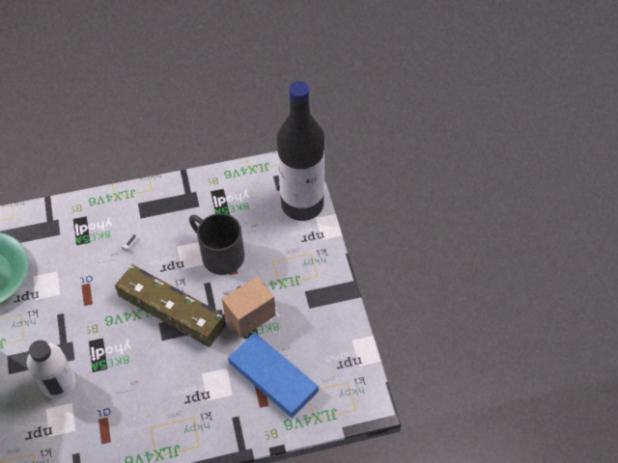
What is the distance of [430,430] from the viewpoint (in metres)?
2.349

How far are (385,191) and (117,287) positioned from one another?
133.3cm

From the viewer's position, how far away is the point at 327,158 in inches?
110.76

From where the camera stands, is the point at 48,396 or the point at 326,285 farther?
the point at 326,285

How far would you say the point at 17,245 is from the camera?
1609 mm

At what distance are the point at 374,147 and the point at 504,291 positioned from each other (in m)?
0.599

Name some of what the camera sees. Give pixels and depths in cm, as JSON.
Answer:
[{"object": "mug", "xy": [219, 237], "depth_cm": 162.3}, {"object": "box", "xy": [171, 305], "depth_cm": 151.9}]

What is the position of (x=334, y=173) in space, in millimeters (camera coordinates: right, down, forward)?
(75, -172, 2784)

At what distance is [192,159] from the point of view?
2.817 m

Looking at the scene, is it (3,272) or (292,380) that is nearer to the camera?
(292,380)

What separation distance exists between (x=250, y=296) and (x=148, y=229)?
26.1 cm

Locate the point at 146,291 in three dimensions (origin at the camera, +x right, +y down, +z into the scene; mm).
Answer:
(-263, 98, 1533)

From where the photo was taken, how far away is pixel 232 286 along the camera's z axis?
1.580m

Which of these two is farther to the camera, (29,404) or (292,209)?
(292,209)

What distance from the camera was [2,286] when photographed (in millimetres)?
1581

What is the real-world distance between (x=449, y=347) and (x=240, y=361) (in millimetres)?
1101

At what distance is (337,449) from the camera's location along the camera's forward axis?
2.326 metres

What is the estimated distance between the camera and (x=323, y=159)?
1.544 meters
